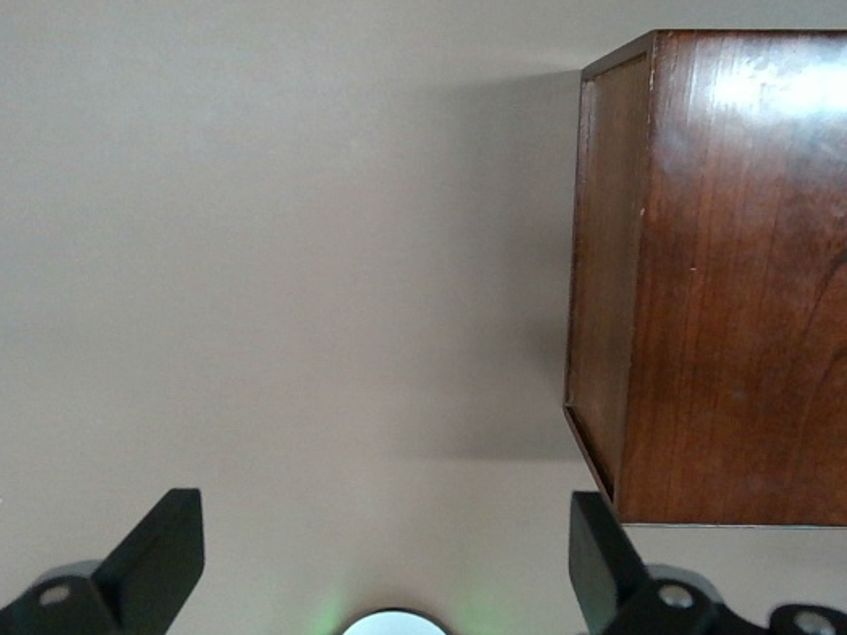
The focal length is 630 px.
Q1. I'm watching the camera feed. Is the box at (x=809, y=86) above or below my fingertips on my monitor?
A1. above

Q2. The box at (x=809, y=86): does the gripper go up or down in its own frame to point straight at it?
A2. up

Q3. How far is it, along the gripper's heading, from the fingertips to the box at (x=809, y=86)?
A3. roughly 24 cm

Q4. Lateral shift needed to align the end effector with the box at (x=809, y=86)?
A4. 25 cm to the right

